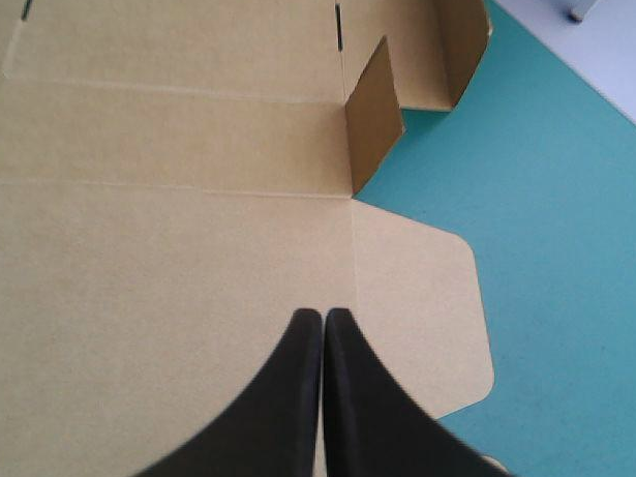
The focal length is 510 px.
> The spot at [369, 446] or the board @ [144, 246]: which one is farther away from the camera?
The board @ [144, 246] sits farther back.
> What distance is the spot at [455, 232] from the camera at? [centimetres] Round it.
It's roughly 42cm from the lens.
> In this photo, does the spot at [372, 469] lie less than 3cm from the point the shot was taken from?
no
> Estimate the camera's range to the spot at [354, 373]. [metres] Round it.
Depth: 0.09m.
